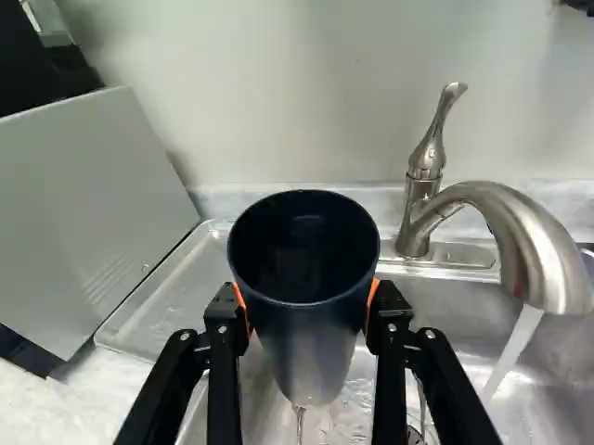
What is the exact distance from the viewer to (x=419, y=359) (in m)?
0.113

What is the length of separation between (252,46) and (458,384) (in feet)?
1.574

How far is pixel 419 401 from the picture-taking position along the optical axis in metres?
0.401

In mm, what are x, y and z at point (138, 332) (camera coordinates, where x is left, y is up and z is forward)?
(276, -166, 363)

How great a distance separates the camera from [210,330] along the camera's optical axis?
0.394 feet

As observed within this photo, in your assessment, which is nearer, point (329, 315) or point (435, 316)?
point (329, 315)

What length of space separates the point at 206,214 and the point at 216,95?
28.5 cm

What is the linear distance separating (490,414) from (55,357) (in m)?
0.680

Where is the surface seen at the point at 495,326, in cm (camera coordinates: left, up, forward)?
(-33.8, -17.0, 39.4)

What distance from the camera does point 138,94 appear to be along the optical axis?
0.455 metres

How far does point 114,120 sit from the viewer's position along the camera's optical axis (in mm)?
355

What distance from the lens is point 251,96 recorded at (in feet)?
1.345

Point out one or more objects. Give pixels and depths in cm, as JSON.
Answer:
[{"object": "dark blue cup", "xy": [311, 348], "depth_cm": 10.6}, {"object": "metal tray", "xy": [153, 311], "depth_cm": 39.9}, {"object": "faucet", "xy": [534, 251], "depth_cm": 14.7}]

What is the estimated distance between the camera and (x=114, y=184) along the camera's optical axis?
0.355 metres

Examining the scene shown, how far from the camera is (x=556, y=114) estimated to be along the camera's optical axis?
319 millimetres

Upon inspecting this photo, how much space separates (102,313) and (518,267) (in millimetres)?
523

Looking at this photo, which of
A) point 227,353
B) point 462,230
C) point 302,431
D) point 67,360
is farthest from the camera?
point 462,230

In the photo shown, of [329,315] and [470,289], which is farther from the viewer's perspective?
[470,289]
